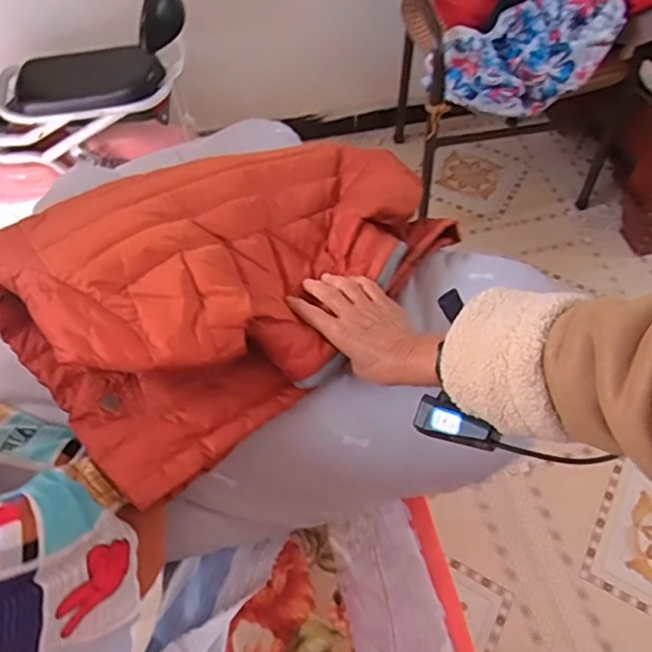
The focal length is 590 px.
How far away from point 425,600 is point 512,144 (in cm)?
160.7

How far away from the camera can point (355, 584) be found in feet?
2.498

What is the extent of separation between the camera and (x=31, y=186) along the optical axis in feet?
4.774

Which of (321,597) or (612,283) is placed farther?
(612,283)

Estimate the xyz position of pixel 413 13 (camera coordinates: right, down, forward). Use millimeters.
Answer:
(213, -758, 1393)

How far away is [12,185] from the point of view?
1.443 m

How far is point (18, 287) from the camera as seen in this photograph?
53.5 centimetres

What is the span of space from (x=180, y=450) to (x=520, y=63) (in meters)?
1.166

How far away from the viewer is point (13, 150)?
4.389ft

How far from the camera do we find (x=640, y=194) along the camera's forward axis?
1.666 metres

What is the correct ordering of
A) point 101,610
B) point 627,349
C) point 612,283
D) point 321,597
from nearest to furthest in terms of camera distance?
point 627,349 → point 101,610 → point 321,597 → point 612,283

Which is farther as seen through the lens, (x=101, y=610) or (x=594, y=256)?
(x=594, y=256)

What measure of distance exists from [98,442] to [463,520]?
893 millimetres

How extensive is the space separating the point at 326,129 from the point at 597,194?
905 millimetres

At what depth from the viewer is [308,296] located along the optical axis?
0.603 meters

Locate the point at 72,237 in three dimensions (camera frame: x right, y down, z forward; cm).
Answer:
(-23.1, -8.2, 54.6)

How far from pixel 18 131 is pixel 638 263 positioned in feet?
5.356

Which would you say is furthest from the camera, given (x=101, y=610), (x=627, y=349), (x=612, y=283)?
(x=612, y=283)

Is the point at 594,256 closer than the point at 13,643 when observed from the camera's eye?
No

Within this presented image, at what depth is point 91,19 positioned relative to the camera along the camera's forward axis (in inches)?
74.29

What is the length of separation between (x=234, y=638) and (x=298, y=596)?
88 mm

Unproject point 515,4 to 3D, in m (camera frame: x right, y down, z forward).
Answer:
(0.460, -0.781, 1.378)

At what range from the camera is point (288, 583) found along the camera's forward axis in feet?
2.491
